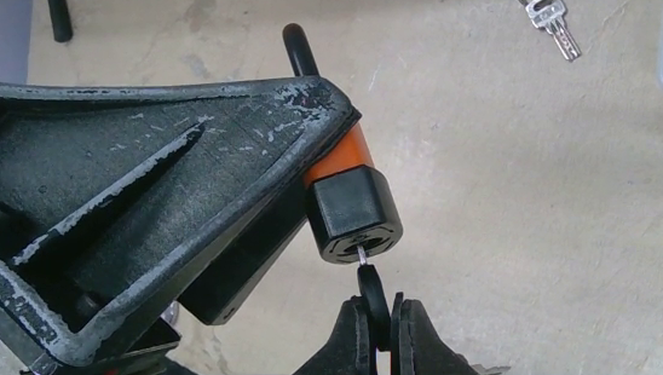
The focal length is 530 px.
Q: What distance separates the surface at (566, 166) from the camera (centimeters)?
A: Looks like 27.3 cm.
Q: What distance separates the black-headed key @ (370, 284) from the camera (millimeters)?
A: Somewhere near 137 mm.
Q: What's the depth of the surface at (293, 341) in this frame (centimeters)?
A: 39.5 cm or so.
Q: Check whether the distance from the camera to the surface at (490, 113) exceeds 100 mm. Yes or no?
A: Yes.
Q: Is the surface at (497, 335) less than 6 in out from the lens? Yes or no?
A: No.
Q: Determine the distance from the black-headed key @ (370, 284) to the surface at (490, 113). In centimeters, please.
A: Around 19.5 cm.
